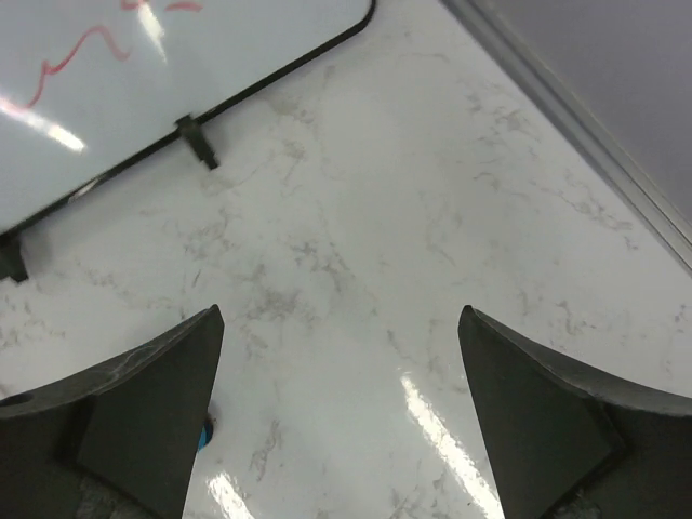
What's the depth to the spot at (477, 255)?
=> 12.1 inches
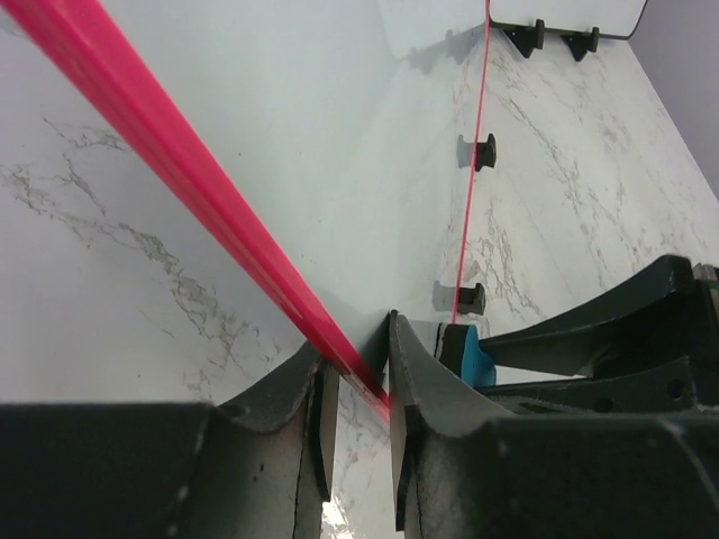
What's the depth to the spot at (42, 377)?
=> 7.6 inches
